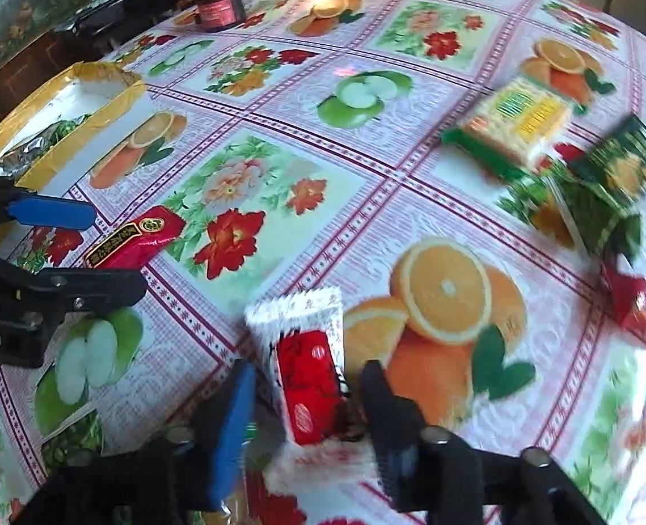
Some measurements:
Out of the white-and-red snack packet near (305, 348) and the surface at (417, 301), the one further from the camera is the surface at (417, 301).
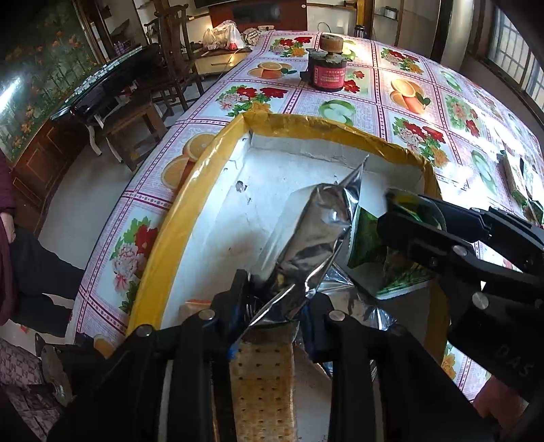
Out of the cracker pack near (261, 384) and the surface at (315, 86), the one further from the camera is the surface at (315, 86).
